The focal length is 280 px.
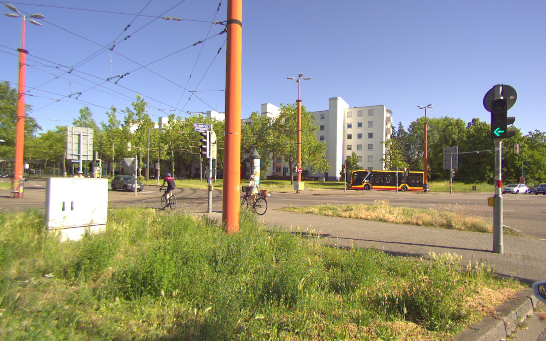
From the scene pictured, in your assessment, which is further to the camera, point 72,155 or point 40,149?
point 40,149

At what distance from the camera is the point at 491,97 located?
595cm

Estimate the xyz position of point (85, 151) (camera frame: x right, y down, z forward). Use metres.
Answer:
(-20.17, -2.21, 29.76)

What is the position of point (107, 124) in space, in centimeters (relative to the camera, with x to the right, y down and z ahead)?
(-3006, -839, 5020)

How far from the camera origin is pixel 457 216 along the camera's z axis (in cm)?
930

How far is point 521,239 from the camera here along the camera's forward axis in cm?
709

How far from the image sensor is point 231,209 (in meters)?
7.09

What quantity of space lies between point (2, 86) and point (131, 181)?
4761 centimetres

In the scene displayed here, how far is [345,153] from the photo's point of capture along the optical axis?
2414 inches

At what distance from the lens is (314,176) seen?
73562 mm

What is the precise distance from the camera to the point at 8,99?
55.1m

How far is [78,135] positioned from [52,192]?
2831cm

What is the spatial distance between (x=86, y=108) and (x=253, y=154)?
3932cm

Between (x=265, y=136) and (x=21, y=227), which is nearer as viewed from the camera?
(x=21, y=227)

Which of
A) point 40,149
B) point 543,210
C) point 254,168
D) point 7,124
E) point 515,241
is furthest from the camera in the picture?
point 40,149

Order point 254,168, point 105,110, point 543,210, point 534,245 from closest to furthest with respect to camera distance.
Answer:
point 534,245
point 543,210
point 254,168
point 105,110

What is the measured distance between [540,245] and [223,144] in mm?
7860

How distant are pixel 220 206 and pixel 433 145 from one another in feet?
281

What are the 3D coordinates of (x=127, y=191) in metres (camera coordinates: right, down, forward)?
(-14.03, 1.69, 26.58)

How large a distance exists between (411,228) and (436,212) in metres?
1.96

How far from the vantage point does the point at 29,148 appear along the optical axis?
75.9m

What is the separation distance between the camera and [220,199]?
7.13 meters

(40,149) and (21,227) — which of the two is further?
(40,149)
